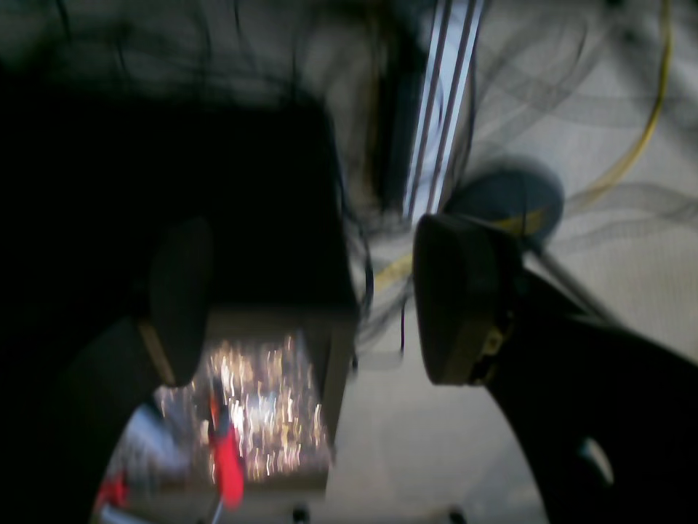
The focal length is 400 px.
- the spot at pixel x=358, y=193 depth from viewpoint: 28 inches
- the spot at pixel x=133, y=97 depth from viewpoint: 23 inches
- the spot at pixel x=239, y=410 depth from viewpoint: 10 inches
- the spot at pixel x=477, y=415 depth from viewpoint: 44 inches
